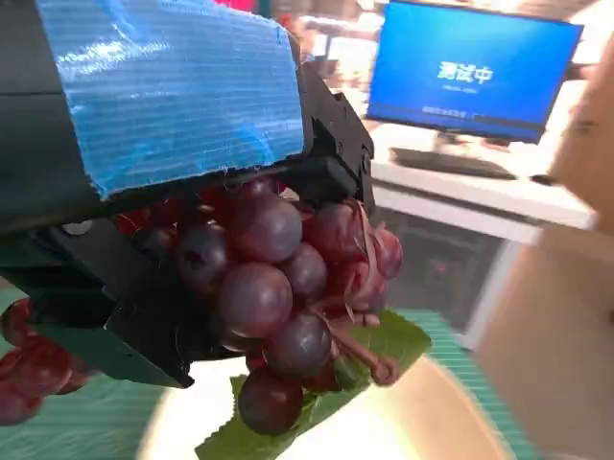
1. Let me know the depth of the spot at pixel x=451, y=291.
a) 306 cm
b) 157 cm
b
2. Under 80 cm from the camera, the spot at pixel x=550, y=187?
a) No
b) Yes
a
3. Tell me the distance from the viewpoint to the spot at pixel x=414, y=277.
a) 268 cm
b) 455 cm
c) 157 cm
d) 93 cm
c
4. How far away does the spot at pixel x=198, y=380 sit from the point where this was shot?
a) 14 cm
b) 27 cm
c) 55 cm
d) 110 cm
b
